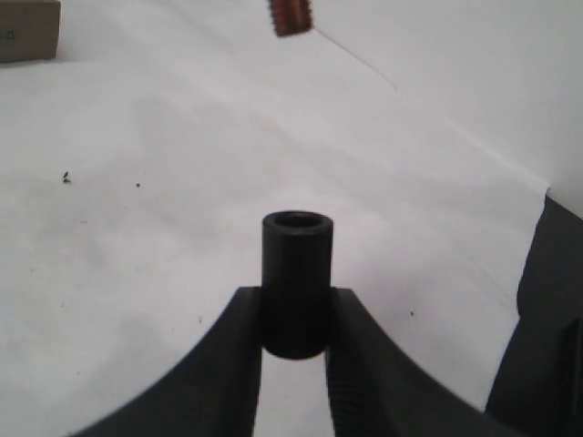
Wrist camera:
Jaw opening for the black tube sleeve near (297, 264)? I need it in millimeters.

It's about 17 mm across.

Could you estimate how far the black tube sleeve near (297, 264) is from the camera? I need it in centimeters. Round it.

Maybe 11 cm.

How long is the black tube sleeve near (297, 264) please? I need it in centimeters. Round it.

My estimate is 4 cm.

